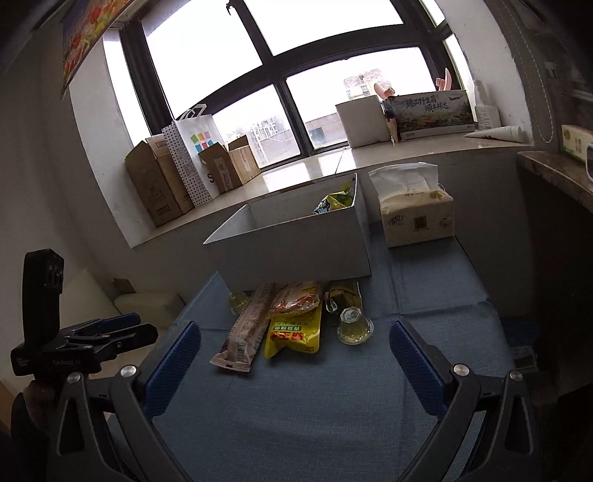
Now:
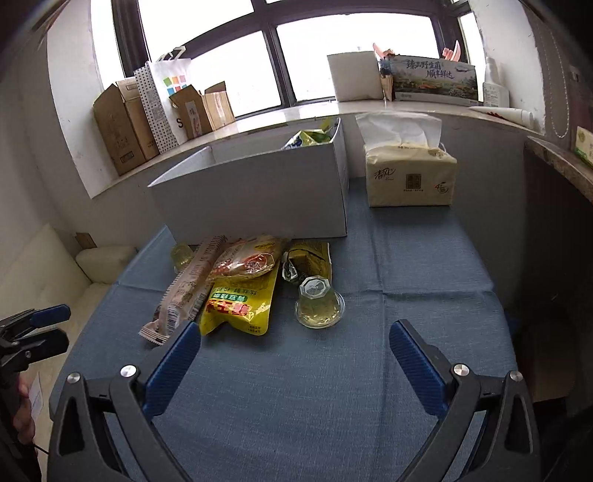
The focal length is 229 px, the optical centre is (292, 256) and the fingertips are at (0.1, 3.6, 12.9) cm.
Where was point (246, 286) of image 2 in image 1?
[299, 319]
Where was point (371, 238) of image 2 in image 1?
[390, 274]
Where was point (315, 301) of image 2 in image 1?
[351, 325]
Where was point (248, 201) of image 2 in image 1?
[292, 255]
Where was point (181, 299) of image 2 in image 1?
[247, 333]
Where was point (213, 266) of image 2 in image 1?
[270, 306]
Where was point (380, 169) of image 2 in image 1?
[393, 217]
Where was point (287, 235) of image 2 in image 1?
[325, 278]
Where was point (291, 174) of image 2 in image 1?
[324, 232]
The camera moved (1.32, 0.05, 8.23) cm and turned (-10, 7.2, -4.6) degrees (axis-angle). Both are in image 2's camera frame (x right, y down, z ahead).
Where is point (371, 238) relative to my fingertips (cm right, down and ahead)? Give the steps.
In image 1: (390, 274)
Lens distortion: too large to triangulate
Depth ≈ 26.9 cm
Right of the camera ≈ 9.8 cm
Down from the camera ≈ -2.2 cm
Offset = (right, down, depth) - fingertips = (9.8, -2.2, 26.9) - (0.1, 3.6, 12.9) = (9.7, -5.8, 14.0) cm
Would the fingertips close on that exact spot? no
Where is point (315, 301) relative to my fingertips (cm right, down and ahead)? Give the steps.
In image 1: (351, 325)
Lens distortion: too large to triangulate
Depth ≈ 18.6 cm
Right of the camera = (x - centre x) · depth / focal length = (315 - 292) · 18.6 / 229 = 1.9 cm
Down from the camera = (y - centre y) · depth / focal length = (301 - 256) · 18.6 / 229 = 3.7 cm
Offset = (right, down, depth) - fingertips = (1.9, 3.7, 18.6) - (0.1, 3.6, 12.9) = (1.8, 0.1, 5.7) cm
Would the fingertips close on that exact spot? no
